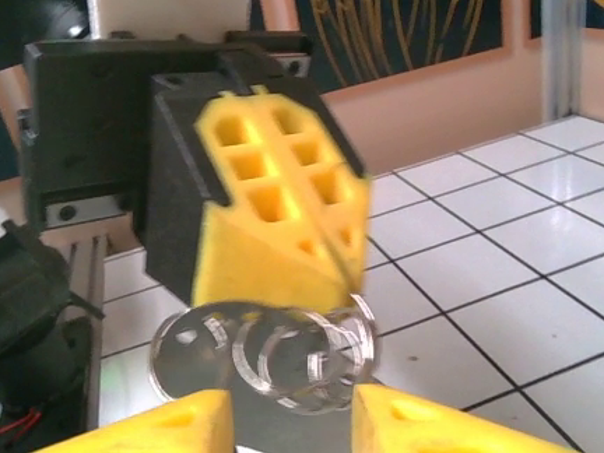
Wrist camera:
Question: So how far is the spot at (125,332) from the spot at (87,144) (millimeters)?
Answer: 420 millimetres.

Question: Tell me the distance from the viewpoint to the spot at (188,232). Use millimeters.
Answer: 137 millimetres.

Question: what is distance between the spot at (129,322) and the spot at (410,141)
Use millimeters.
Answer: 491 millimetres.

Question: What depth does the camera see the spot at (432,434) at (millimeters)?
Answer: 74 millimetres.

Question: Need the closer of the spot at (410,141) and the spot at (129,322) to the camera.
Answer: The spot at (129,322).

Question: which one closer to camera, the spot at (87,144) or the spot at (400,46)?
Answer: The spot at (87,144).

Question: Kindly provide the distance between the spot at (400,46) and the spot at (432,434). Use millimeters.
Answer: 772 millimetres.

